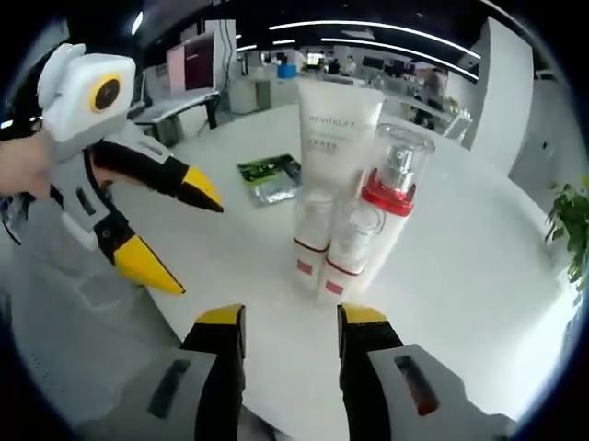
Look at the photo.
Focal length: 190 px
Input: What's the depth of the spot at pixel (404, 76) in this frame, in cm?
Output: 288.7 centimetres
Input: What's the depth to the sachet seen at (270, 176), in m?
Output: 0.357 metres
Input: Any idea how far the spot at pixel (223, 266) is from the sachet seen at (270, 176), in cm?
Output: 19.7 centimetres
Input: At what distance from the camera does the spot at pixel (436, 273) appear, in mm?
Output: 206 millimetres
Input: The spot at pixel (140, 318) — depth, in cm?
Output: 16.5 centimetres
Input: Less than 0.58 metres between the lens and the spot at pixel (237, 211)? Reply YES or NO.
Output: YES
